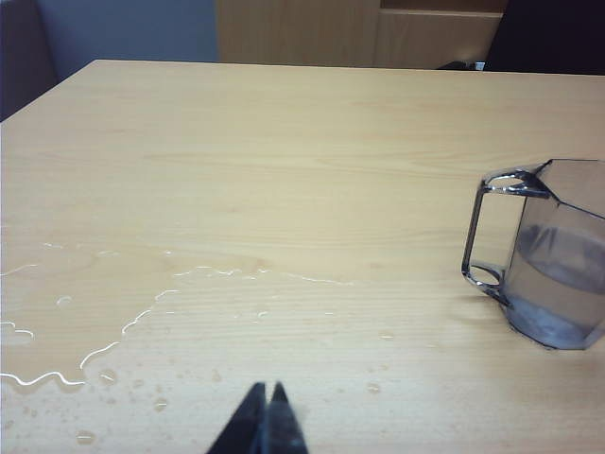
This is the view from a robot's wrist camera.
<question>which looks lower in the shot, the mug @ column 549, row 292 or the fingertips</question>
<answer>the fingertips</answer>
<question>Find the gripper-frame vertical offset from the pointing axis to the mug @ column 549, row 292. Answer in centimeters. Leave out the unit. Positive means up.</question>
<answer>-8.0</answer>
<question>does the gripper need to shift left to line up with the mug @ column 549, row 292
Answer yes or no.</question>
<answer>no</answer>
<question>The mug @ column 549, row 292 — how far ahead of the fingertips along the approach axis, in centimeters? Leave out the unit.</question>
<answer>14.4</answer>
